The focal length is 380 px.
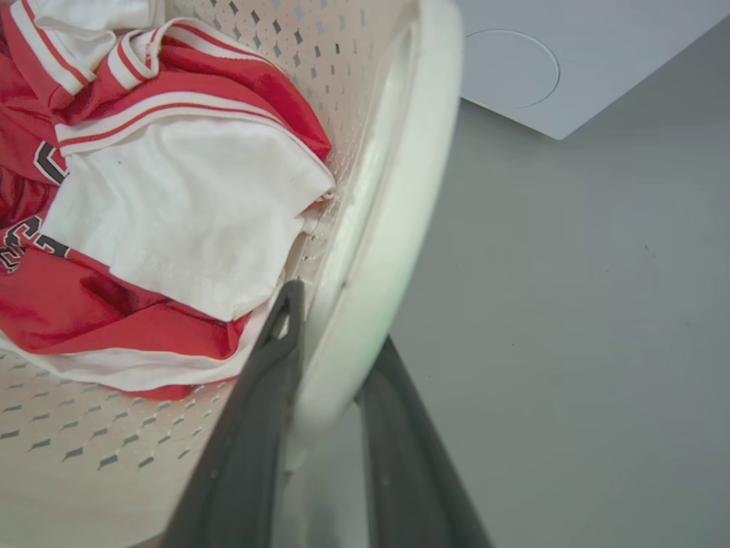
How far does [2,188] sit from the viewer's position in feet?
0.670

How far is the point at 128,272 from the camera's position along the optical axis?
19.3 centimetres

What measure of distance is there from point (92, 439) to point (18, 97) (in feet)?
0.691

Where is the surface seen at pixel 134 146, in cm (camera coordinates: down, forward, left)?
(-7.3, 19.9, 13.1)

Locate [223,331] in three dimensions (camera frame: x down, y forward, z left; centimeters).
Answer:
(3.3, 21.2, 8.2)

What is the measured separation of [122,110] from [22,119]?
67 mm

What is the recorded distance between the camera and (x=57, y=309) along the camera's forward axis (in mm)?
189

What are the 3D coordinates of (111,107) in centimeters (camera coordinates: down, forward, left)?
(-9.9, 20.3, 14.9)

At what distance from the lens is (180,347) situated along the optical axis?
0.200m

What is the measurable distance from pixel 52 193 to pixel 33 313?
72mm

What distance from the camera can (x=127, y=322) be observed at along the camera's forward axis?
0.641 feet

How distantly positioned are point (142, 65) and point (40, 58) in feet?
0.189

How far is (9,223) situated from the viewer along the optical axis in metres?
0.208

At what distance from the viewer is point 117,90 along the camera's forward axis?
201 mm

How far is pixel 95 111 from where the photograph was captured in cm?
20.1

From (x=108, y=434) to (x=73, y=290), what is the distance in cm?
8.7

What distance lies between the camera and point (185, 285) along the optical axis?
202 millimetres

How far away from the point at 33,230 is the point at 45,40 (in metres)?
0.111
